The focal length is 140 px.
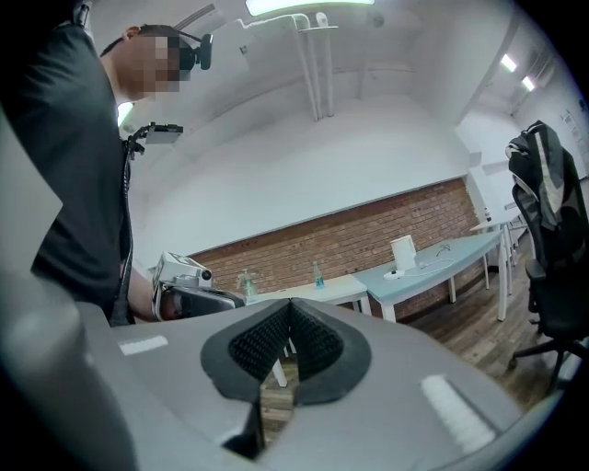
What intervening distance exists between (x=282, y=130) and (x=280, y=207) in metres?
1.152

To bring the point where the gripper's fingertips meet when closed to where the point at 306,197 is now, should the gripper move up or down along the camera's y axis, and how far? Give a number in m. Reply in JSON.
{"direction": "up", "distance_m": 0.408}

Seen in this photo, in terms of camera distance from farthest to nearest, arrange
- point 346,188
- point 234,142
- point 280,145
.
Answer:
point 234,142, point 280,145, point 346,188

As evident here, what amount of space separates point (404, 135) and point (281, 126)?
1678 millimetres

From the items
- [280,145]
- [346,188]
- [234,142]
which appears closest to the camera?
[346,188]

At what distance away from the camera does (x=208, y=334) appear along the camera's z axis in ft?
0.149

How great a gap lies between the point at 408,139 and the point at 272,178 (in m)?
1.826

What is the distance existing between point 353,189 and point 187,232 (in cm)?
224.4

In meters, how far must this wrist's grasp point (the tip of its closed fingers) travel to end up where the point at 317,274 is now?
1.047

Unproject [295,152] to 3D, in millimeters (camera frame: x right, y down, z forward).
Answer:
(27, -962, 1579)

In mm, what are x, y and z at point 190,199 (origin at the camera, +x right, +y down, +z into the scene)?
(-1565, -482, 1827)

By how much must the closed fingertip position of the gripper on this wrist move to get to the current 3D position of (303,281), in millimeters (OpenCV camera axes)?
(108, 489, 1318)

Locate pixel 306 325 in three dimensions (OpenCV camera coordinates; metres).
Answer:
(0.008, 0.061, 0.080)

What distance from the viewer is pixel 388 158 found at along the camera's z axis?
52.28 inches

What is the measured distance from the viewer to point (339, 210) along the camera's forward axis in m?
1.383

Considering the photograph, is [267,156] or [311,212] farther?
[267,156]

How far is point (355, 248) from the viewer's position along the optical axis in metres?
1.377

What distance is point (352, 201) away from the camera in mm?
1343

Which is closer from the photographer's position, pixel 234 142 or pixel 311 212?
pixel 311 212

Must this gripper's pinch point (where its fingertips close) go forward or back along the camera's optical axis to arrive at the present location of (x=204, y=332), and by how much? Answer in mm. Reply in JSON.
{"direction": "back", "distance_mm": 60}

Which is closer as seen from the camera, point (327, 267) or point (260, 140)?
point (327, 267)

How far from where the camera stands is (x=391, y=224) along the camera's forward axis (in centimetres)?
133.5

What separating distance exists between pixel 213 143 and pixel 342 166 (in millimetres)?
1979

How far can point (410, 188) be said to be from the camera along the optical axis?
4.014ft

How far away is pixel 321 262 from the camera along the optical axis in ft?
4.671

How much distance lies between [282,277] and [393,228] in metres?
1.326

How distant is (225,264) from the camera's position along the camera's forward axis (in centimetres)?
165.0
